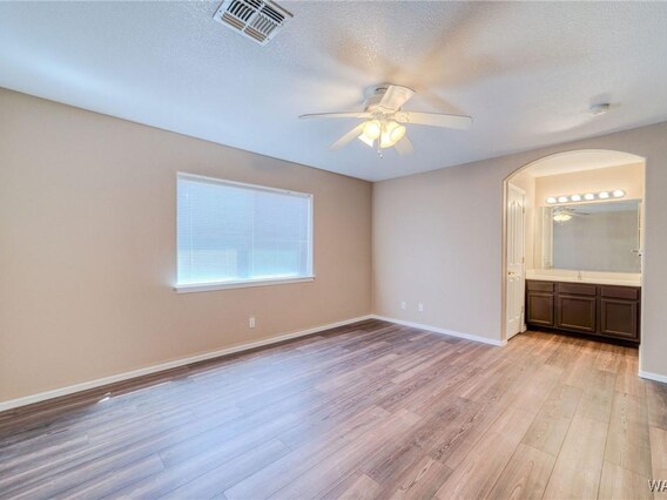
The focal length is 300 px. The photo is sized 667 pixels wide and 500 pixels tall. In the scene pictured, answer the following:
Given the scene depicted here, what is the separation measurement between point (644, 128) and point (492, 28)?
2607mm

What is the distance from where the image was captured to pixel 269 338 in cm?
411

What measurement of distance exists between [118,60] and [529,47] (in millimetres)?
2616

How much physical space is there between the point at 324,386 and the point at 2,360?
2604 millimetres

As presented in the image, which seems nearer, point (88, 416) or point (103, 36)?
point (103, 36)

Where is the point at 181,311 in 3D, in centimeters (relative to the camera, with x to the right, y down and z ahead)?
(-167, 68, 334)

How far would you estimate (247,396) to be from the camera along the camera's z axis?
265 cm

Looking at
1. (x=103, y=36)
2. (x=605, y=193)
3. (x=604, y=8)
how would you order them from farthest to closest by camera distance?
(x=605, y=193)
(x=103, y=36)
(x=604, y=8)

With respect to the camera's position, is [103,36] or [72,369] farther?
[72,369]

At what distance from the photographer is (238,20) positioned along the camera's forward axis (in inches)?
64.5

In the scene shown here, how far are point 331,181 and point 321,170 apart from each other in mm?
261

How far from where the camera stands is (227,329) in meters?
3.71

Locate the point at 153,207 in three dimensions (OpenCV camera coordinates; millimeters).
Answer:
(-1866, -443, 3157)

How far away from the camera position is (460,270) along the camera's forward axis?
4.39 metres

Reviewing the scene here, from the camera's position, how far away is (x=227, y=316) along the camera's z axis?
12.2 feet

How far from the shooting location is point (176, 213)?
332 cm

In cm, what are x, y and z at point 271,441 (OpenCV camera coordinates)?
(-41, 130, 204)

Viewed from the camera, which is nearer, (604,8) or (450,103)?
(604,8)

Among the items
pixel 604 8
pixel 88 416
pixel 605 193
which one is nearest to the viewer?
pixel 604 8

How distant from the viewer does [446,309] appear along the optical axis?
455 centimetres

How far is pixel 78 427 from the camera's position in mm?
2220

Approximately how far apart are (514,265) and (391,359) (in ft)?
7.86

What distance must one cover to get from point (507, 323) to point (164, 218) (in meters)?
4.52
